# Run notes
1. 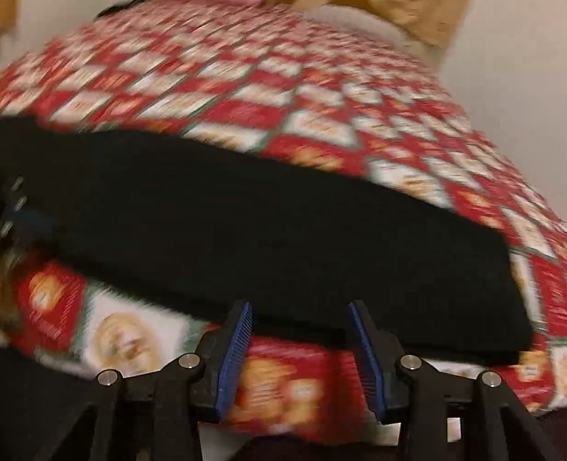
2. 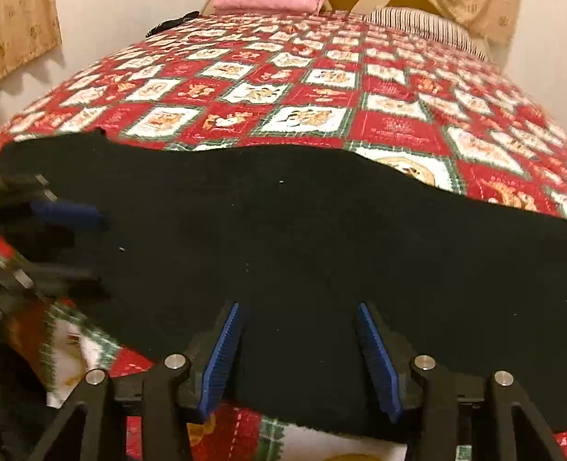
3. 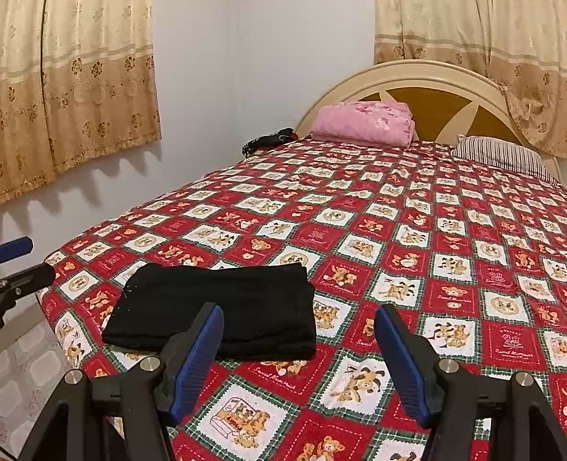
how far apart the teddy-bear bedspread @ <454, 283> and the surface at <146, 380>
18.6 in.
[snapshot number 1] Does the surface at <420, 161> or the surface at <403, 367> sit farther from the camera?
The surface at <420, 161>.
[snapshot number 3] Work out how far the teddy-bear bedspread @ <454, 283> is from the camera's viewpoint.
15.9 in.
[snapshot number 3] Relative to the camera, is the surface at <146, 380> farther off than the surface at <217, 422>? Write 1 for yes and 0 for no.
0
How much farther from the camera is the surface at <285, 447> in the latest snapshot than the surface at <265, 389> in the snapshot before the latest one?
4.2 in.
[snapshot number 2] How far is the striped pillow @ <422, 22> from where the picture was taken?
40.7 in.
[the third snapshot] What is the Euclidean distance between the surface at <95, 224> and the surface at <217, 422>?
61.8 in.
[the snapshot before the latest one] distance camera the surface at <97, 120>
13.5 in.
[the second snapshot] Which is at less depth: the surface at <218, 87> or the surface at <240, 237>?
The surface at <240, 237>.
